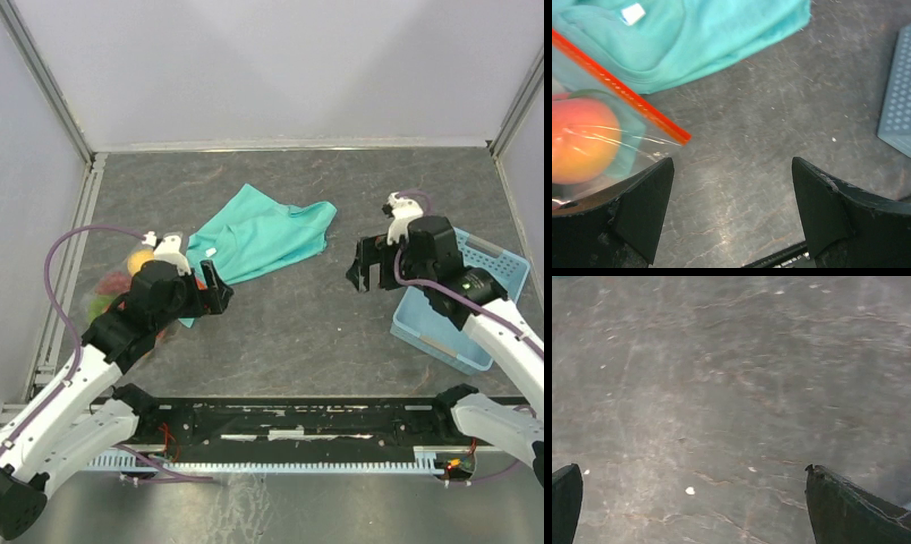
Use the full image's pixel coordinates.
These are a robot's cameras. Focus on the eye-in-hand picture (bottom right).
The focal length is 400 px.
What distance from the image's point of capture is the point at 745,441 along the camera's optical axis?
1.066ft

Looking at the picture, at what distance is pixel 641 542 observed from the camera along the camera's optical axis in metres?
0.334

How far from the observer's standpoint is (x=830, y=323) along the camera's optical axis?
0.320 m

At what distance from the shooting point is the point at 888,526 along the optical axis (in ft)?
0.299

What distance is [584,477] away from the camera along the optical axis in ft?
1.138

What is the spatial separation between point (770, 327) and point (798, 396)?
0.061 meters

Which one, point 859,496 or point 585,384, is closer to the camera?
point 859,496

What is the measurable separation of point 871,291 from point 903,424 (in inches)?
4.11

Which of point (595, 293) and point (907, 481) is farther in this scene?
point (595, 293)

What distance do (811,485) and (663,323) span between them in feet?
0.791

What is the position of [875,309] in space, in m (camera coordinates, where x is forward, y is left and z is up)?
(0.315, -0.109, 0.077)

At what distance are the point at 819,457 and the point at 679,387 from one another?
0.420ft

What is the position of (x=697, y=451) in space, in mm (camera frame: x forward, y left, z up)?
(331, 29, -35)

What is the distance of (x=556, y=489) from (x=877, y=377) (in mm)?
259

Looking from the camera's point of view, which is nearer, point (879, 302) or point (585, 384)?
point (879, 302)

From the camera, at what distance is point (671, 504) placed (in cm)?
33.2

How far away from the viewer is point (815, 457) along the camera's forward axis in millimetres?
315

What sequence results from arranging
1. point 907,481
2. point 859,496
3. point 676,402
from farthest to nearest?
point 676,402
point 907,481
point 859,496

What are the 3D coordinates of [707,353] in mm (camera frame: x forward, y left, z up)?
(335, 20, 48)

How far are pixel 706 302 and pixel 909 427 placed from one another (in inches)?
7.41

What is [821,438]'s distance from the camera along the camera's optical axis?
1.034 ft

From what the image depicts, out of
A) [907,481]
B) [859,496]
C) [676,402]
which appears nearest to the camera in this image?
[859,496]

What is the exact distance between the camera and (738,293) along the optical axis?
0.334 meters
